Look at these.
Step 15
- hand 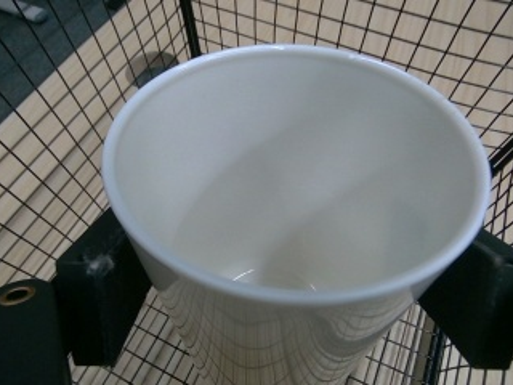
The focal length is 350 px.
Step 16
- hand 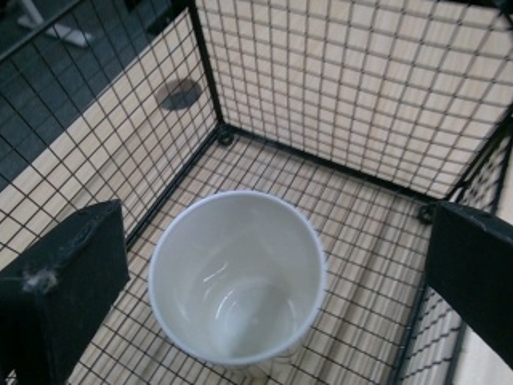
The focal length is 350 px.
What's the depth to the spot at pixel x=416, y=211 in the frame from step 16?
It's 268 mm away.
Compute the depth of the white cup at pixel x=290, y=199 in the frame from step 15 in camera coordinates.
That's 115 mm.
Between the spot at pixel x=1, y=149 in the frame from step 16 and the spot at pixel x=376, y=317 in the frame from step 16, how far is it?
That's roughly 1465 mm.
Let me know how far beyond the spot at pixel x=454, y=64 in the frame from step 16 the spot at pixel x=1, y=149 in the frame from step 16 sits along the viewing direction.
Approximately 893 mm.
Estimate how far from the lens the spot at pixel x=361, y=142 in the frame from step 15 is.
91 mm from the camera.
